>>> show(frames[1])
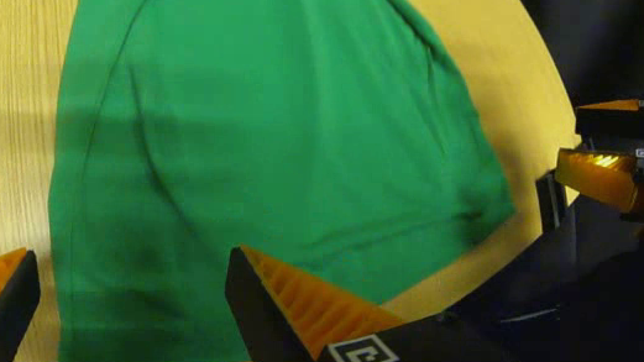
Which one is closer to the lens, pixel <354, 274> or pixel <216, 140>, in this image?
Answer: pixel <216, 140>
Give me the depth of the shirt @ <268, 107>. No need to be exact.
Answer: 10in
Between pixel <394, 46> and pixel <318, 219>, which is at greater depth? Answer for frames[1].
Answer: pixel <394, 46>
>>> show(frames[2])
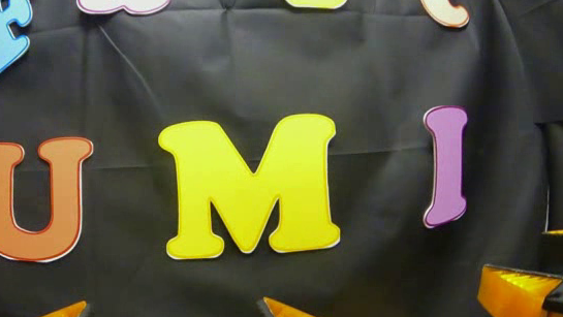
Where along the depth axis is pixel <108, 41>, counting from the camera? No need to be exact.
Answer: 28in
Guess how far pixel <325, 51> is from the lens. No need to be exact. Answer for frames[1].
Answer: 11in
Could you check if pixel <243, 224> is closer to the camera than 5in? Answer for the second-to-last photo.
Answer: no
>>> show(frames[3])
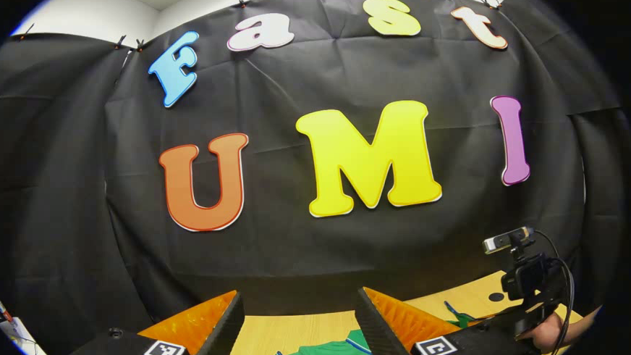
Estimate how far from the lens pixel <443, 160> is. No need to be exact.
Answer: 23in
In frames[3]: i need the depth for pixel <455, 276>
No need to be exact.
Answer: 23in
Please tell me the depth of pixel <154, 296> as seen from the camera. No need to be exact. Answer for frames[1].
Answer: 8in
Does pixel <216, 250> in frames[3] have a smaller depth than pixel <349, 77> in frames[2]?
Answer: yes
